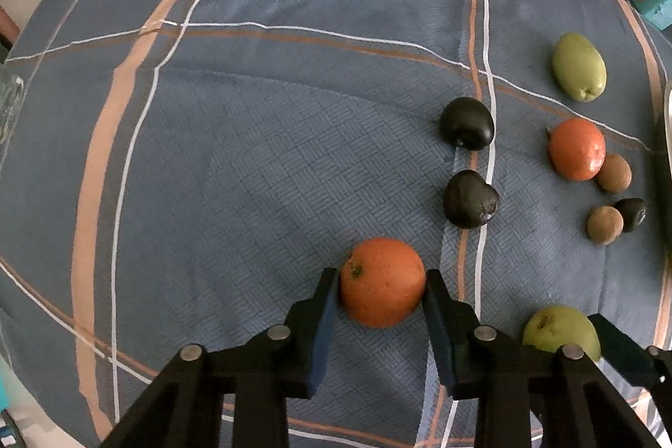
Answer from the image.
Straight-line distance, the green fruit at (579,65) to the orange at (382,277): 166 millimeters.
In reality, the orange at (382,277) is 31 millimeters wide.
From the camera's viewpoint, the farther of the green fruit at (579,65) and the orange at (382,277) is the green fruit.
